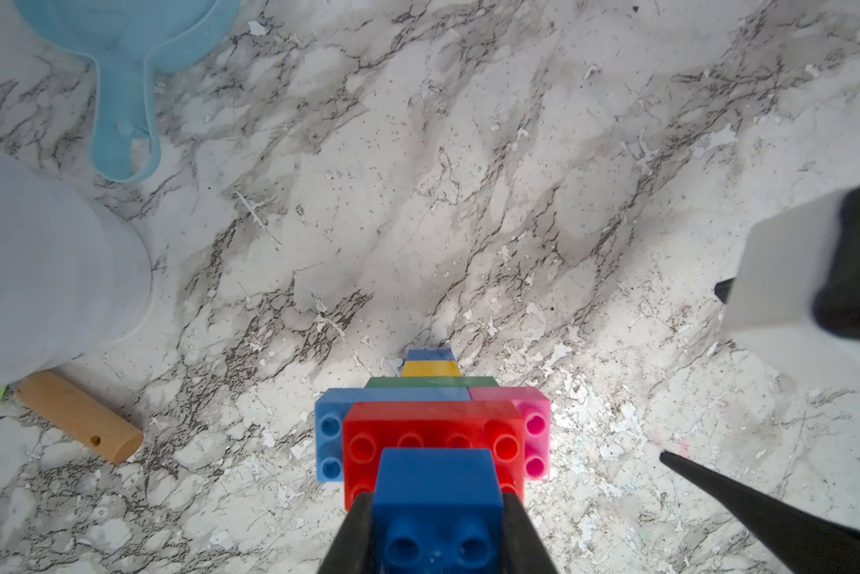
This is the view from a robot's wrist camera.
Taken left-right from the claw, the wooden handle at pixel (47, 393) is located 10.0 inches to the left.
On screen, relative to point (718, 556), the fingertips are higher.
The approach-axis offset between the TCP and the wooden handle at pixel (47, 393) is 4.7 inches.
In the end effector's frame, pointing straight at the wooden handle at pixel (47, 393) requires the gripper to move down.
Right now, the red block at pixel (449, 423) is 0.9 inches from the gripper tips.
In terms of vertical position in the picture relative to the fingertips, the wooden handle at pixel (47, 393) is further up.
